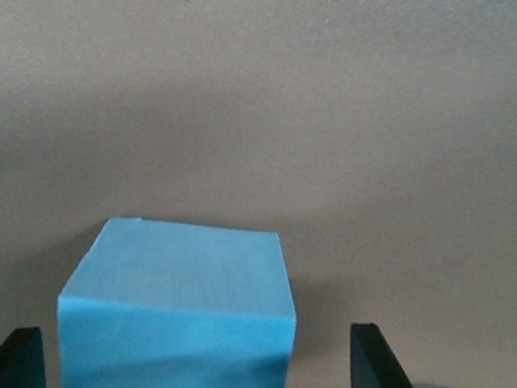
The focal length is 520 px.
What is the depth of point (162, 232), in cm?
17.3
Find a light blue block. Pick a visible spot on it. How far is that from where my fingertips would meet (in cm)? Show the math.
Where the fingertips would meet: pixel (198, 334), depth ≈ 16.4 cm
Light blue block: pixel (177, 311), depth ≈ 12.8 cm
Forward = object depth − fingertip depth = 12.8 − 16.4 = -3.6 cm
Right of the fingertips ≈ -0.3 cm
Down from the fingertips ≈ -1.9 cm
Total distance = √(forward² + right² + down²) = √((-3.6)² + (-0.3)² + (-1.9)²) = 4.1 cm
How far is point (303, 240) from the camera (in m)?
0.19
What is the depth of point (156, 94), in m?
0.17
